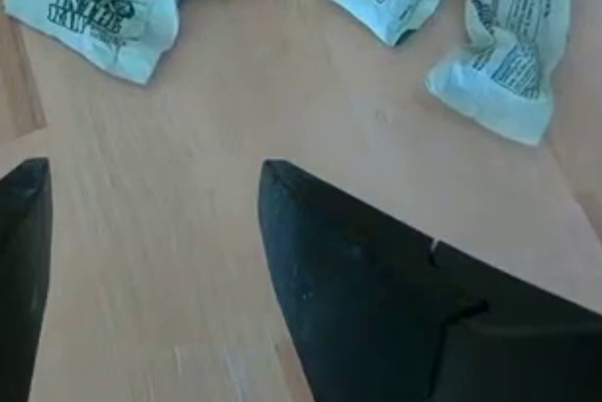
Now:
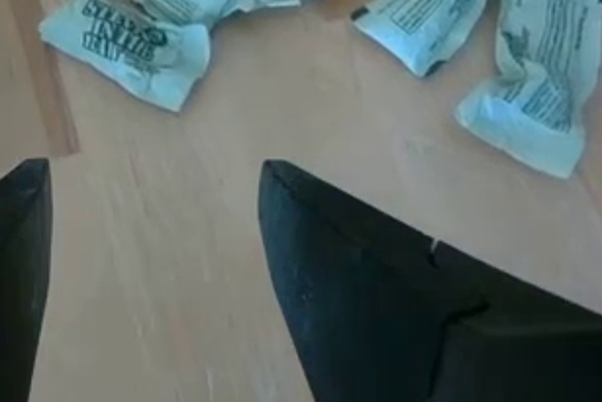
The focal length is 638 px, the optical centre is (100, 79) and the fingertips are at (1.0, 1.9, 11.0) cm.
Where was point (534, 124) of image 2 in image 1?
[503, 92]
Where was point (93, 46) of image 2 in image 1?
[58, 18]
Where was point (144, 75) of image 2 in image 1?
[110, 48]
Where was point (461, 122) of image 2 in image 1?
[432, 91]
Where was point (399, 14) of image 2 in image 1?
out of view
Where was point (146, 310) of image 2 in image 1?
[114, 290]
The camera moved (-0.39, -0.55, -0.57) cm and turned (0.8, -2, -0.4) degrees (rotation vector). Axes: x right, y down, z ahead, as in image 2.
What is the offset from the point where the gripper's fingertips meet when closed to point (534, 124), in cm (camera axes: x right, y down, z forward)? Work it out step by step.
In image 1: (503, 92)
Lens distortion: small
With the camera's turn undone = (503, 92) rotated by (-0.8, 2, 0.4) degrees = (535, 104)
Disparity in y = 104 - 124 = -20 px
Pixels from centre = 104 - 79 = 25 px
Depth = (focal length * move down - pixels from centre * move ahead) / disparity = (638 * (-0.55) - 25 * (-0.57)) / (-20) = (-350.9 - (-14.25)) / (-20) = -336.65 / (-20) = 16.8 cm
Right of the camera = (x - centre x) * depth / focal length = (534 - 100) * 16.8 / 638 = 11.4 cm
Down from the camera = (y - centre y) * depth / focal length = (124 - 79) * 16.8 / 638 = 1.2 cm
From the fingertips = (right, down, depth) - fingertips = (11.4, 1.2, 16.8) - (1.0, 1.9, 11.0) = (10.4, -0.7, 5.8) cm
Between the fingers? no
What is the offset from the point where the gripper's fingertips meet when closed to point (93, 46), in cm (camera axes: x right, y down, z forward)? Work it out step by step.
In image 1: (58, 18)
Lens distortion: small
With the camera's turn undone = (58, 18) rotated by (-0.8, 2, 0.4) degrees = (81, 27)
Disparity in y = 27 - 46 = -19 px
Pixels from centre = 27 - 79 = -52 px
Depth = (focal length * move down - pixels from centre * move ahead) / disparity = (638 * (-0.55) - (-52) * (-0.57)) / (-19) = (-350.9 - 29.64) / (-19) = -380.54 / (-19) = 20.0 cm
Right of the camera = (x - centre x) * depth / focal length = (93 - 100) * 20.0 / 638 = -0.2 cm
Down from the camera = (y - centre y) * depth / focal length = (46 - 79) * 20.0 / 638 = -1.0 cm
From the fingertips = (right, down, depth) - fingertips = (-0.2, -1.0, 20.0) - (1.0, 1.9, 11.0) = (-1.2, -2.9, 9.0) cm
Between the fingers? no
